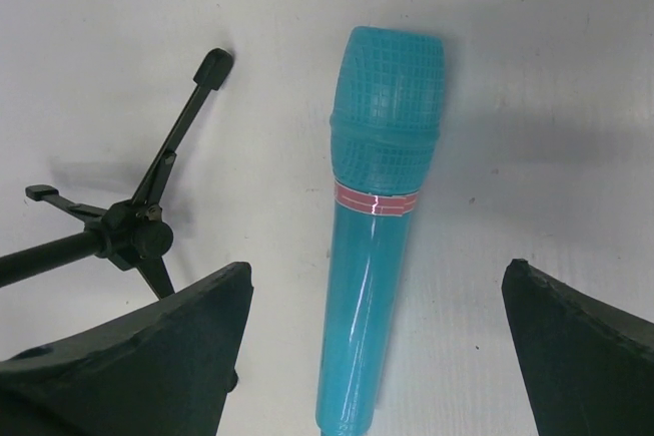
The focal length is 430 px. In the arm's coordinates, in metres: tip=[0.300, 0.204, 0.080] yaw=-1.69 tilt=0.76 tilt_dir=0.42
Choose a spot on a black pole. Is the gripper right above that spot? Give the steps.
Black pole: at (1, 272)
Going straight down, the gripper lands at: (439, 223)
Gap right in the picture ≈ -0.174 m
Gap up in the picture ≈ -0.018 m
Picture right, in the arm's axes = (cos(yaw), sin(yaw)) = (cos(-1.69), sin(-1.69)) = (-0.119, -0.993)
Picture up, in the arm's axes = (-sin(yaw), cos(yaw)) = (0.993, -0.119)
Move = gap right × picture right + gap up × picture up = -0.174 × (-0.119, -0.993) + (-0.018) × (0.993, -0.119) = (0.003, 0.175) m
Target = tip + move = (0.300, 0.204) + (0.003, 0.175) = (0.303, 0.379) m
Distance to move = √(0.003² + 0.175²) = 0.175 m
Lined up (within 0.02 m)? 0.175 ≥ 0.02, so no
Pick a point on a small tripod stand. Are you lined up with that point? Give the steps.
Small tripod stand: at (128, 237)
Going straight down, the gripper lands at: (439, 223)
Gap right in the picture ≈ -0.171 m
Gap up in the picture ≈ -0.016 m
Picture right, in the arm's axes = (cos(yaw), sin(yaw)) = (cos(-1.69), sin(-1.69)) = (-0.119, -0.993)
Picture up, in the arm's axes = (-sin(yaw), cos(yaw)) = (0.993, -0.119)
Move = gap right × picture right + gap up × picture up = -0.171 × (-0.119, -0.993) + (-0.016) × (0.993, -0.119) = (0.004, 0.172) m
Target = tip + move = (0.300, 0.204) + (0.004, 0.172) = (0.304, 0.376) m
Distance to move = √(0.004² + 0.172²) = 0.172 m
Lined up (within 0.02 m)? 0.172 ≥ 0.02, so no
